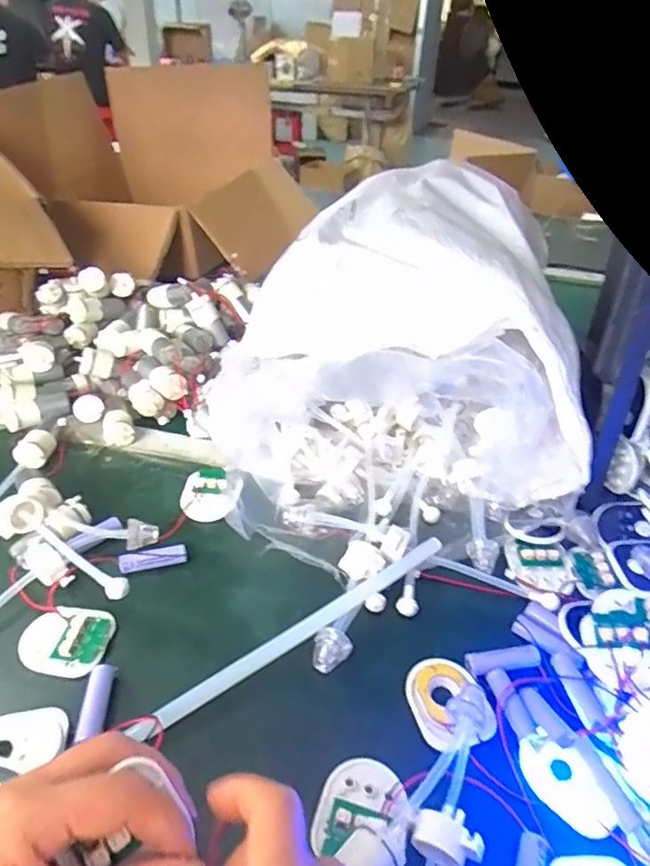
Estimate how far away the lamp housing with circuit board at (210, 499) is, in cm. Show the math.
Opposite edges: (180, 495), (239, 495)
Actual size ≈ 5.3 cm
Size in pixels = 239 - 180 = 59 px
Focal length ≈ 570 px
Depth = focal length · actual size / size in pixels = 570 · 5.3 / 59 = 51.2 cm
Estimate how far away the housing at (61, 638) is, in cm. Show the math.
Opposite edges: (18, 642), (111, 641)
Actual size ≈ 6.4 cm
Size in pixels = √((111 - 18)² + (642 - 641)²) = 93 px
Depth = focal length · actual size / size in pixels = 570 · 6.4 / 93 = 39.2 cm
